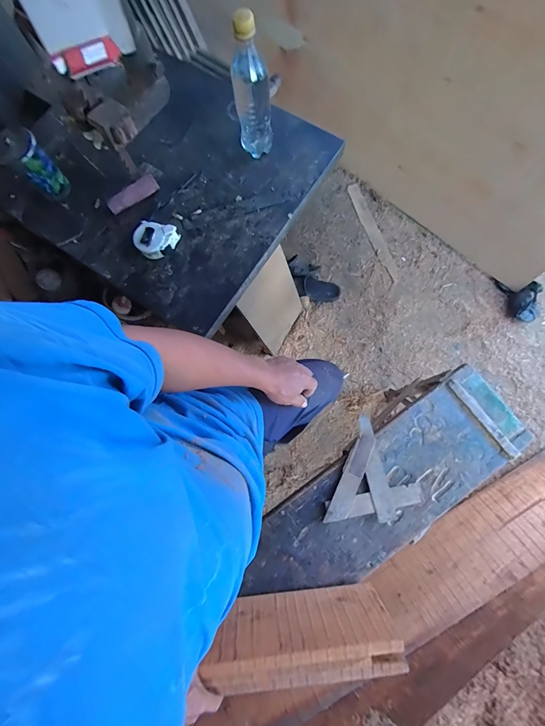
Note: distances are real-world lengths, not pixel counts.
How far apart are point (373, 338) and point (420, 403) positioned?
23.06 inches

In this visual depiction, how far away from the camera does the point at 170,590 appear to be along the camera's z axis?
8.01 inches

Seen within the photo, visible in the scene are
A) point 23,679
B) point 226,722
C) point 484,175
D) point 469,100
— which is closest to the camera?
point 23,679

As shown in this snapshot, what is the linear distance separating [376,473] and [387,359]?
2.270 ft

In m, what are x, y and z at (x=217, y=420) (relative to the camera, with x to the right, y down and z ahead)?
(-0.086, 0.090, 0.516)

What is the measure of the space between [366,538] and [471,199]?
1.41 meters

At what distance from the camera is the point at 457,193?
142.1cm

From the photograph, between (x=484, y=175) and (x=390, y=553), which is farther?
(x=484, y=175)

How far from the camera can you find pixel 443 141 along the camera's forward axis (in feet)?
4.36

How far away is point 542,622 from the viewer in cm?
112.3

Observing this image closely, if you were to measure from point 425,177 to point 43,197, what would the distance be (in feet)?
4.79

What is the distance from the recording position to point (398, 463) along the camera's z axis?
890 millimetres

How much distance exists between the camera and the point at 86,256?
0.66 metres

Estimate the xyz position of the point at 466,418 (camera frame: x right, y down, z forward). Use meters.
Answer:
(0.539, 0.153, 0.918)

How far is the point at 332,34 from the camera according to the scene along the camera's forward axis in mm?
1317

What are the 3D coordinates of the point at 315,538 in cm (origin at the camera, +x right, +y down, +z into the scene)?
(11.1, 45.7, 86.0)

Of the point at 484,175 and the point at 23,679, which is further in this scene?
the point at 484,175

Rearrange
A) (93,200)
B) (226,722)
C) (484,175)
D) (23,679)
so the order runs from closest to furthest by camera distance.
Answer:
(23,679) → (93,200) → (226,722) → (484,175)

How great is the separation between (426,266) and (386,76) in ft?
2.50

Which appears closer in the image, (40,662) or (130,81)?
(40,662)

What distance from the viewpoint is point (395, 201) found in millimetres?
1598

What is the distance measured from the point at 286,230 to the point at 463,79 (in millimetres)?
1130

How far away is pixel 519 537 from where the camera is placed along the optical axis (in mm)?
1144
